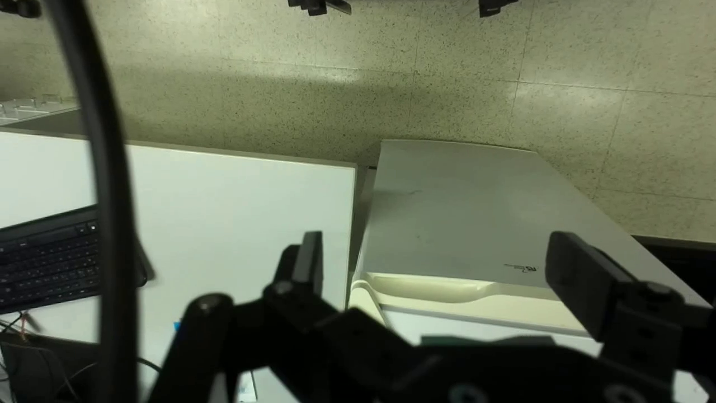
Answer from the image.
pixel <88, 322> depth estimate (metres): 0.84
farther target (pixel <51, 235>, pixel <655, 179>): pixel <655, 179>
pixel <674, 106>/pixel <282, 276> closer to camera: pixel <282, 276>
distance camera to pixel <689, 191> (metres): 1.33
